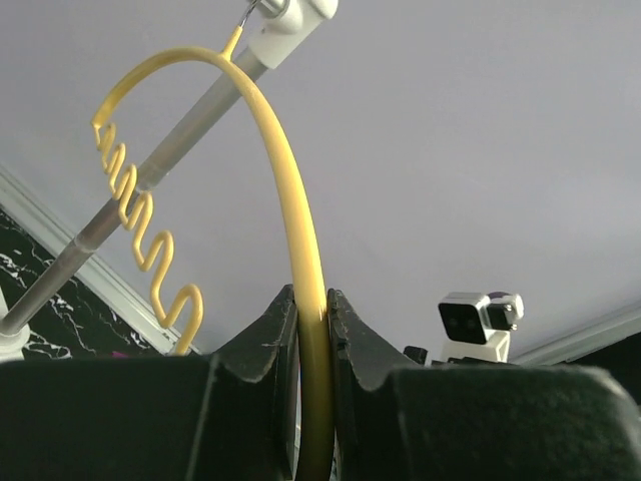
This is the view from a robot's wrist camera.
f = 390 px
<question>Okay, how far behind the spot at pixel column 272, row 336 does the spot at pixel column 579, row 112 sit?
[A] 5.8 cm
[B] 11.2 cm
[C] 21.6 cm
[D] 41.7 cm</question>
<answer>D</answer>
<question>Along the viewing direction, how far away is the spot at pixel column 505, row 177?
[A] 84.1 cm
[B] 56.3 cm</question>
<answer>B</answer>
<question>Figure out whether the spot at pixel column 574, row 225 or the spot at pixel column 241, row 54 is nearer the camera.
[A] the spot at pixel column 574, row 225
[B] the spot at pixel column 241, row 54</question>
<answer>B</answer>
